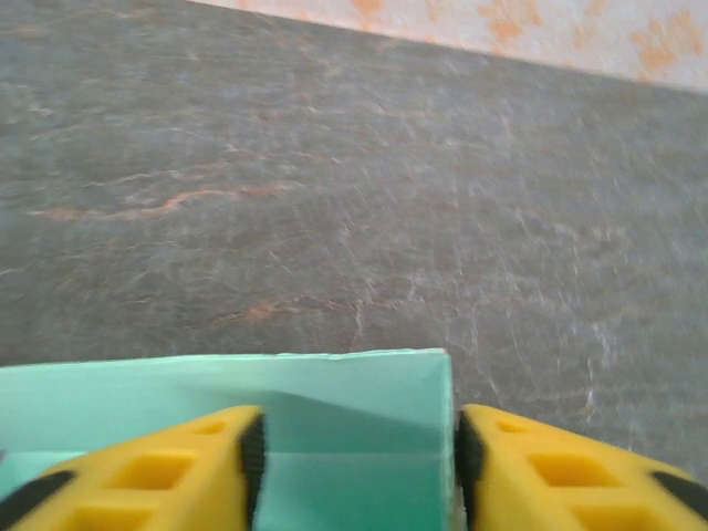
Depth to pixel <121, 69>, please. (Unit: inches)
I'd say 15.8 in.
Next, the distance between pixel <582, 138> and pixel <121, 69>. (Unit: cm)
Roughly 42.3 cm in a straight line.
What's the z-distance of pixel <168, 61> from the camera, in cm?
41.2 cm from the camera.
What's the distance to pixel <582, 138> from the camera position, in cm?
Estimated at 36.8 cm.
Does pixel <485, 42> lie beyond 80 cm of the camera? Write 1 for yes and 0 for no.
0
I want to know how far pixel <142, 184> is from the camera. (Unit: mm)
The depth is 320 mm.
